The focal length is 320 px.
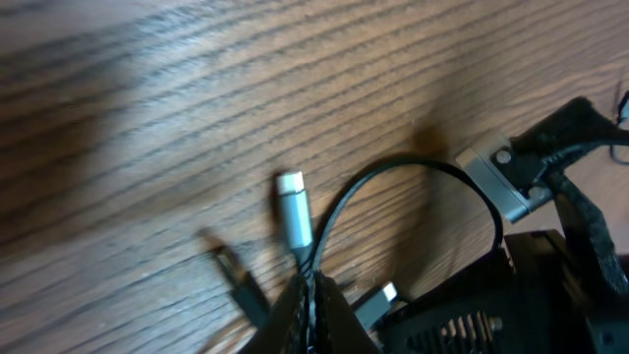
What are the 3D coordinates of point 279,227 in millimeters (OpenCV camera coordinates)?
(-15, 21, 132)

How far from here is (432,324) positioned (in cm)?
16.0

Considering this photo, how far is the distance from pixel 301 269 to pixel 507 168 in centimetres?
10.1

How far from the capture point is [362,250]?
0.164 metres

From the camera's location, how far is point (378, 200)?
0.163 meters

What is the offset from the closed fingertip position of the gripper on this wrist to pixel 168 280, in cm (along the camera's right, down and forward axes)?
(-5.0, 0.2, 1.6)

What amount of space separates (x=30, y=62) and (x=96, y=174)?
0.031m

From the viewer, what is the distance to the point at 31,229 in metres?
0.086

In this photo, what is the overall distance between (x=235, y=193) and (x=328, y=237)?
5.3 centimetres

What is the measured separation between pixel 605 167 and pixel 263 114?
445mm

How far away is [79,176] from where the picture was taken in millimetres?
89

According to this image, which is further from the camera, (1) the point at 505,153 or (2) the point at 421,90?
(2) the point at 421,90

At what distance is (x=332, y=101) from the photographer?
132 millimetres

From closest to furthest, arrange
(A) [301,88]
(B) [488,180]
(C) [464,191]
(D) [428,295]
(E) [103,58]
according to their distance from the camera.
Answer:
(E) [103,58] → (A) [301,88] → (B) [488,180] → (D) [428,295] → (C) [464,191]

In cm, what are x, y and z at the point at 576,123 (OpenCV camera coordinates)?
(10.7, -2.2, 13.0)

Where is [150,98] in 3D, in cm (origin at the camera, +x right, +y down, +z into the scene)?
(-4.9, -2.4, 9.5)

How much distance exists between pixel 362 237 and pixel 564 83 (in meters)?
0.227

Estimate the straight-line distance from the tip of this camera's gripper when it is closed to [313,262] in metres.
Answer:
0.046

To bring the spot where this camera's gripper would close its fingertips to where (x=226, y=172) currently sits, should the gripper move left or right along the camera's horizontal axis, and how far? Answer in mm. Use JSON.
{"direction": "left", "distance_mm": 31}

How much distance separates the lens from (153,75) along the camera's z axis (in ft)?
0.307

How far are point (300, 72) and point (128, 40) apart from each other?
0.057m

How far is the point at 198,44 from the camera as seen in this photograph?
3.87 inches

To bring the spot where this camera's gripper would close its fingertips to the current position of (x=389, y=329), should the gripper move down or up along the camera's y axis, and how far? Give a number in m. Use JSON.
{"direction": "down", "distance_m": 0.049}

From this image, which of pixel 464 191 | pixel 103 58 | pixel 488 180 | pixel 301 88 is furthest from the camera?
pixel 464 191

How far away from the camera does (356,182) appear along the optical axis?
0.490 feet

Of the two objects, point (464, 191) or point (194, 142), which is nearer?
point (194, 142)

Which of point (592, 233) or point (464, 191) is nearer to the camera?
point (592, 233)
